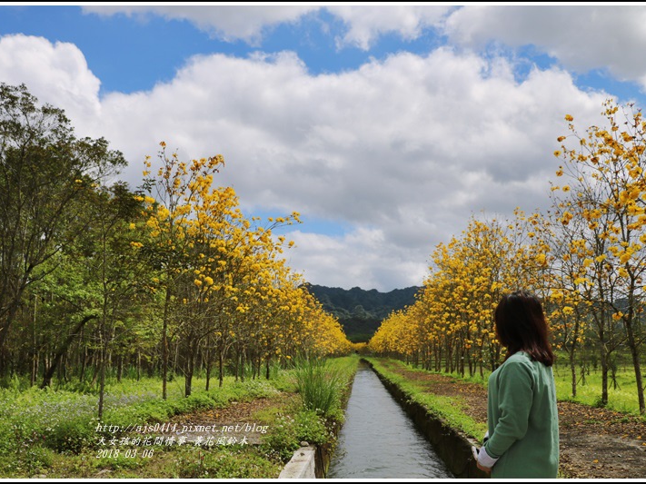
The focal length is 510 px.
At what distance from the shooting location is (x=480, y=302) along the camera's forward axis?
18.3 metres

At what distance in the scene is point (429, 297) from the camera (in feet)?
81.5

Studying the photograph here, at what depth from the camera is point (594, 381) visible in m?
26.9

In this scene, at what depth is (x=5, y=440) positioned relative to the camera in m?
7.29

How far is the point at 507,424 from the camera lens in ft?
8.16

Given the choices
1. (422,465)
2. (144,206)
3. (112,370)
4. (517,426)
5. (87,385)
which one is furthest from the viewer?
(112,370)

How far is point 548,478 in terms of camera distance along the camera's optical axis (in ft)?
8.50

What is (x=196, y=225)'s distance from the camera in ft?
38.0

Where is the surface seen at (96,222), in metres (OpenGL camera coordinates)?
(-5.19, 0.46, -11.75)

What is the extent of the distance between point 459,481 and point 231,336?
14259 mm

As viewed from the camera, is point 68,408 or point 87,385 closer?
point 68,408

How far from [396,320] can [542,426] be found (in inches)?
1936

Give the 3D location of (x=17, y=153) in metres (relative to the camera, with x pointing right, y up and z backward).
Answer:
(-8.87, 2.56, -14.95)

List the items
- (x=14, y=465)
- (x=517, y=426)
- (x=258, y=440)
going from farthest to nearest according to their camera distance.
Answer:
1. (x=258, y=440)
2. (x=14, y=465)
3. (x=517, y=426)

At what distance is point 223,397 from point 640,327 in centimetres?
1047

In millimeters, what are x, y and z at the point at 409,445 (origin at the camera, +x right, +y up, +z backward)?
(2003, -4718, -11688)

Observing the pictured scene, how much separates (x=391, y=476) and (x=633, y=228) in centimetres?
587

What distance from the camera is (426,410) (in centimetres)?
1278

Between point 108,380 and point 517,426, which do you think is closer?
point 517,426

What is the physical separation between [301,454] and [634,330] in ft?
29.3

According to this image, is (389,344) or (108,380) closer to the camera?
(108,380)

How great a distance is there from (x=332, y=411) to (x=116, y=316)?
4987mm

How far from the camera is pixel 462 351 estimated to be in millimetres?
25272
